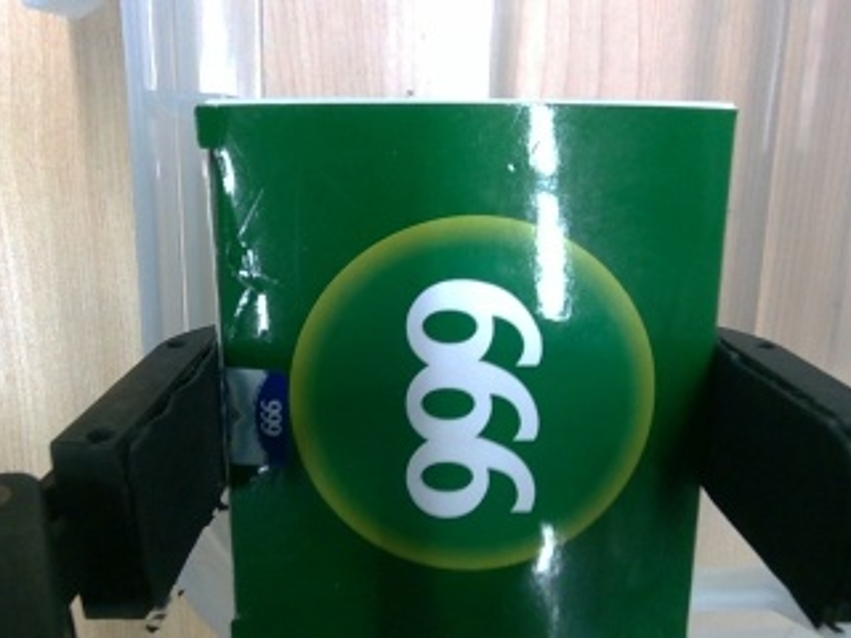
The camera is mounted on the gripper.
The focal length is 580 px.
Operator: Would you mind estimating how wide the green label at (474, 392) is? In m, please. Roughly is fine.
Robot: Approximately 0.05m.
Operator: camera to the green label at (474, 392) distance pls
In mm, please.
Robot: Looks like 81mm.
